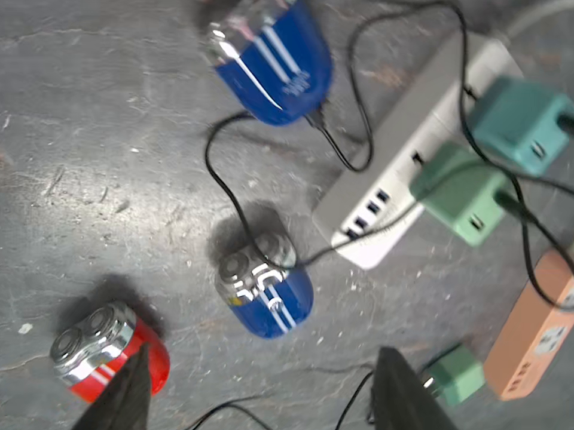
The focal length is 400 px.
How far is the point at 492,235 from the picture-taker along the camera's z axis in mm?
379

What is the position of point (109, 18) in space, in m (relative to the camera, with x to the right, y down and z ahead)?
(-0.088, -0.091, 0.181)

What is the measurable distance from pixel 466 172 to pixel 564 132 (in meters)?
0.051

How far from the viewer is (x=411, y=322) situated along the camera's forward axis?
0.398 metres

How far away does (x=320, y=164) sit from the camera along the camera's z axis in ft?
0.895

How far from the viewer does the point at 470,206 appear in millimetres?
232

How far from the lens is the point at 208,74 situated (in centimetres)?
21.3

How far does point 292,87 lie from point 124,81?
8.8cm

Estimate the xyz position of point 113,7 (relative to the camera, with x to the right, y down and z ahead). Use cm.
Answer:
(-8.5, -9.6, 18.0)

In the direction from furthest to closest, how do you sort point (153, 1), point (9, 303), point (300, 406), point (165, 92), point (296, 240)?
1. point (300, 406)
2. point (296, 240)
3. point (9, 303)
4. point (165, 92)
5. point (153, 1)

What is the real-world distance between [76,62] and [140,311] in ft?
0.529

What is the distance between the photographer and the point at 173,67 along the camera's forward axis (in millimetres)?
204

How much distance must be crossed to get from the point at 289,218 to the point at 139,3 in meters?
0.162

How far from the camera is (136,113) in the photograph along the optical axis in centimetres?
20.9

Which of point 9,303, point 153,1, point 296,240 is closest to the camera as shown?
point 153,1

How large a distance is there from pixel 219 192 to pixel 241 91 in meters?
0.075

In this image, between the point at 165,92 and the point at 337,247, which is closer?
the point at 165,92

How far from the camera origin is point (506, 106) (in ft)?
0.773

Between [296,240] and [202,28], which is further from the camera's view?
[296,240]

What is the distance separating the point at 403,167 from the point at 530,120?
0.235 feet

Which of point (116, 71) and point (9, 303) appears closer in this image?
point (116, 71)

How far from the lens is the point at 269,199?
272 mm

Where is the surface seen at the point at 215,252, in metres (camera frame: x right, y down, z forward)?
(-0.050, 0.022, 0.277)
